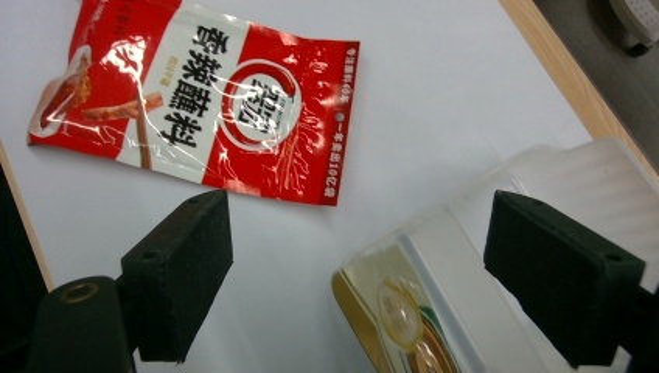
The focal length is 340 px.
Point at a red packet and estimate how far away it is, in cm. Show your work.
Pixel: (199, 97)
Opposite edges: (68, 63), (347, 129)
Size in pixels = √((347 − 68)² + (129 − 63)²) = 287 px
True size ≈ 21.0 cm
Distance = focal length × true size ÷ size in pixels = 340 × 21.0 ÷ 287 = 24.9 cm
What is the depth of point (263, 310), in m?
0.233
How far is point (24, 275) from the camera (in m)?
0.206
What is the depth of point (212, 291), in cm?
8.5
